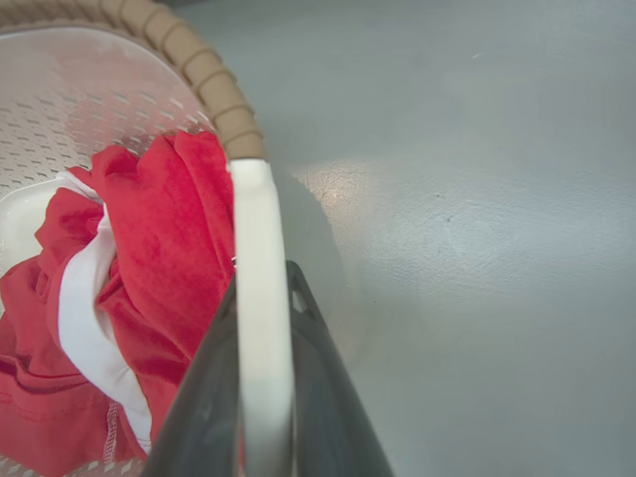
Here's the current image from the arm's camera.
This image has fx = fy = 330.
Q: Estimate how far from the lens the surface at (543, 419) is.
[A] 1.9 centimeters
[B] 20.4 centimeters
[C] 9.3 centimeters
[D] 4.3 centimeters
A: [B]
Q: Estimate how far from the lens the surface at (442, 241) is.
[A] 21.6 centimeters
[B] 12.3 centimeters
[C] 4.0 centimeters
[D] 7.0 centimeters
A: [A]
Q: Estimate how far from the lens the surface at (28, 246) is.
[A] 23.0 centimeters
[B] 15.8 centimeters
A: [A]
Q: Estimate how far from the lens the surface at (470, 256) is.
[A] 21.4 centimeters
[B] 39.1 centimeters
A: [A]
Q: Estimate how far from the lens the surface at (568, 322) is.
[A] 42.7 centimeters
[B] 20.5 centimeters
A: [B]
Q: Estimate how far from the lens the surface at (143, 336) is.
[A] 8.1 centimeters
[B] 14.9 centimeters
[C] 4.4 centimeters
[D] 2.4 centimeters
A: [B]
